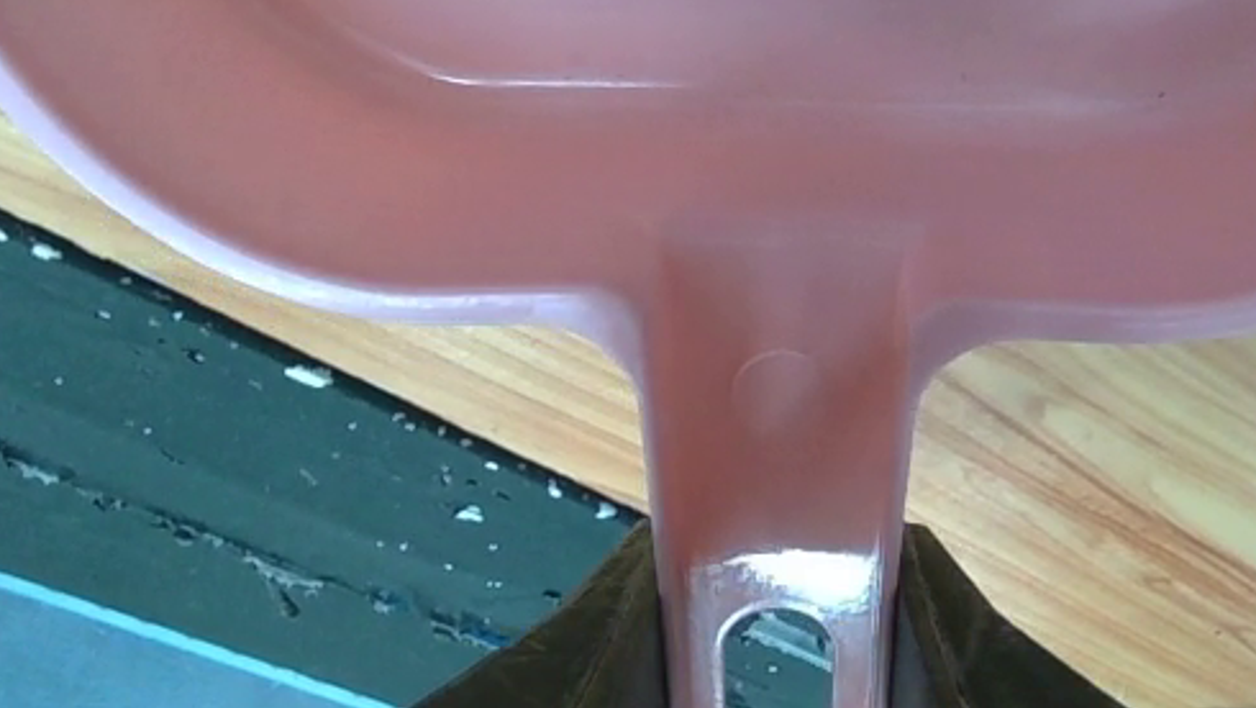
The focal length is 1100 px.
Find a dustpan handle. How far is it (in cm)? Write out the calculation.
Location: (775, 375)
Edge pixels: (660, 563), (895, 546)
Apparent span = sqrt((895 - 660)^2 + (563 - 546)^2) = 236 px
True span: about 2.5 cm
Distance from the camera = focal length * true span / apparent span = 1100 * 2.5 / 236 = 11.7 cm
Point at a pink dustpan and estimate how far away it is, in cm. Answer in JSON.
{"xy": [798, 93], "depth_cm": 11.9}
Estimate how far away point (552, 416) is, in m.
0.192
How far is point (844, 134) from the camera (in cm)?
11.6
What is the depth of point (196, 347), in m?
0.183
